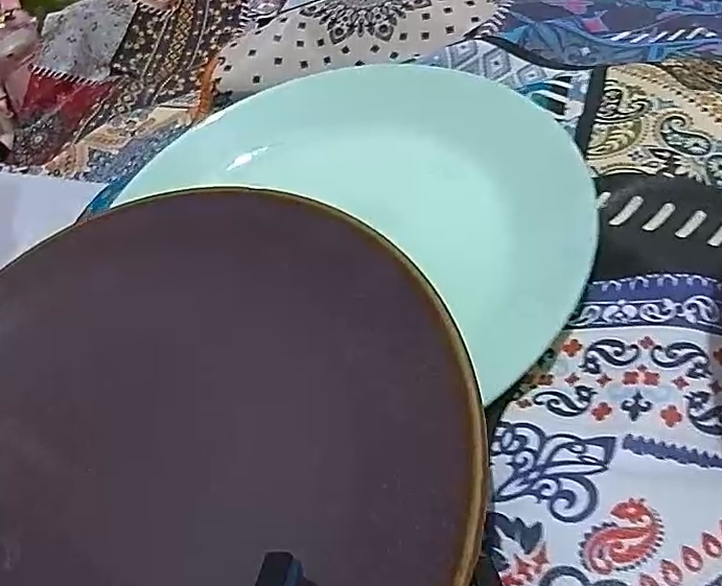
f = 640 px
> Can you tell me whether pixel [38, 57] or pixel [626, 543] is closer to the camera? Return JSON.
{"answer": "pixel [626, 543]"}
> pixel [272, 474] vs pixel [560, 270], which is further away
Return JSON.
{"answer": "pixel [560, 270]"}
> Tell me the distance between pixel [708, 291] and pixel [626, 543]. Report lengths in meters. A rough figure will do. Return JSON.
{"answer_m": 0.07}
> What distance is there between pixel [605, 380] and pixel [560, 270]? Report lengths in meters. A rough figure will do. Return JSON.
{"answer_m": 0.04}
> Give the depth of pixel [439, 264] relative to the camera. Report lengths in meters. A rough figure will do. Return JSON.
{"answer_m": 0.19}
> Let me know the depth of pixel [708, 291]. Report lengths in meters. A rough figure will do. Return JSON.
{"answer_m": 0.15}
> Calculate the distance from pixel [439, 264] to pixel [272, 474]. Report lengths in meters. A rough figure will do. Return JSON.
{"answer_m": 0.09}
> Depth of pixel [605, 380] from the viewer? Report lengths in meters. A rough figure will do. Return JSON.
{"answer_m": 0.14}
